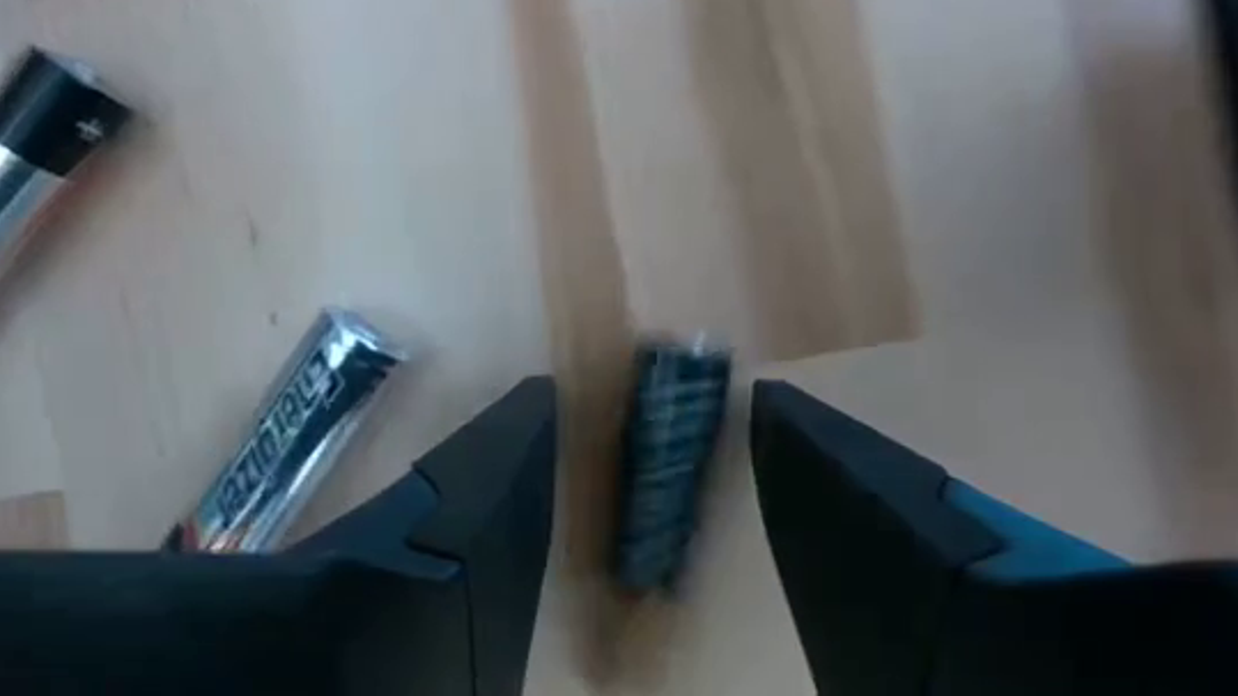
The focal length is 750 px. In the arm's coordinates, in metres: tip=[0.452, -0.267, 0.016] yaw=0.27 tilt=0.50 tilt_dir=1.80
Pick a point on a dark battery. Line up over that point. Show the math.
Dark battery: pixel (667, 472)
Spot straight below the gripper: (658, 419)
Offset right in the image ≈ 0.001 m
Offset up in the image ≈ -0.008 m
Image right, in the arm's axes = (cos(yaw), sin(yaw)) = (cos(0.27), sin(0.27)) = (0.964, 0.267)
Image up, in the arm's axes = (-sin(yaw), cos(yaw)) = (-0.267, 0.964)
Move = offset right × image right + offset up × image up = 0.001 × (0.964, 0.267) + (-0.008) × (-0.267, 0.964) = (0.003, -0.007) m
Goal = tip + move = (0.452, -0.267) + (0.003, -0.007) = (0.455, -0.274) m
Length of the move = √(0.003² + (-0.007)²) = 0.008 m
Lined up before the move (within 0.02 m)? 0.008 < 0.02, so yes
